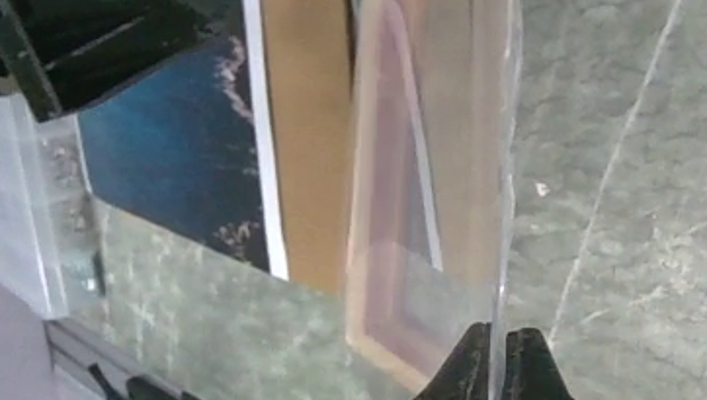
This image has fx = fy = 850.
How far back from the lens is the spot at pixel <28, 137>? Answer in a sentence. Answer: The spot at pixel <28, 137> is at a depth of 72.1 centimetres.
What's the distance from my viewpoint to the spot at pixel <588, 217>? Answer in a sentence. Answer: The scene depth at the spot at pixel <588, 217> is 33.0 centimetres.
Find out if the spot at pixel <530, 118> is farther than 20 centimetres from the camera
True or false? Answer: true
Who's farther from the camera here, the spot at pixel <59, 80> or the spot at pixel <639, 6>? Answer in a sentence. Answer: Looking at the spot at pixel <59, 80> and the spot at pixel <639, 6>, the one further back is the spot at pixel <59, 80>.
